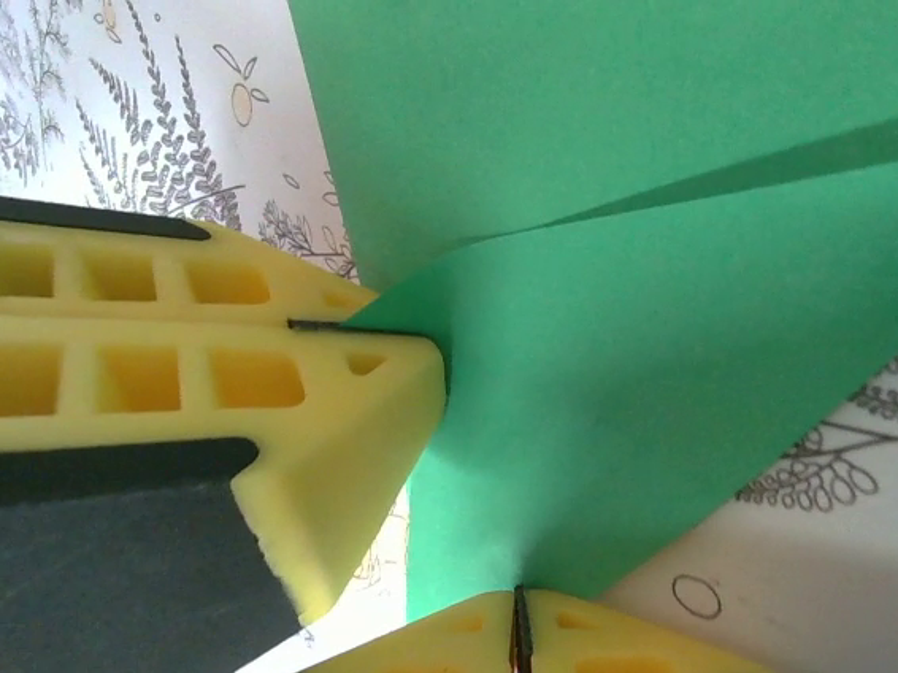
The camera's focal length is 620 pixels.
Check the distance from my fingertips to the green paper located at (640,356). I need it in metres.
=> 0.048
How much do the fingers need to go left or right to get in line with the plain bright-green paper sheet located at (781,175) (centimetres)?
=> right by 2.2
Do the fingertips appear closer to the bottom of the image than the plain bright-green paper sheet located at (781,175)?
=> yes
